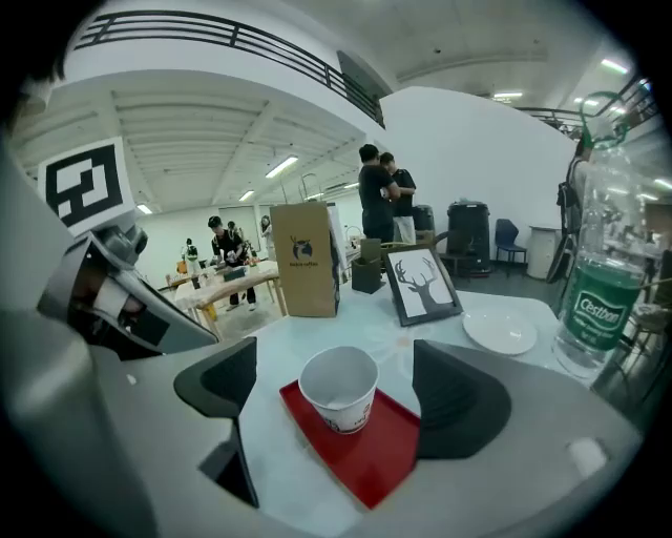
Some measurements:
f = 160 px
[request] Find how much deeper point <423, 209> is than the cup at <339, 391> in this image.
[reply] ~76.3 in
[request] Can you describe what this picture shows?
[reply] A gripper's dark-padded jaws are on either side of a white cup on a red tray, on a table with a brown paper bag, a framed deer picture, a plate and a plastic bottle, while people stand in the large white room behind.
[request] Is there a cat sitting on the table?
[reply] No, there's no cat.
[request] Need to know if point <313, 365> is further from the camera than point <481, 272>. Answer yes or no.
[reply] no
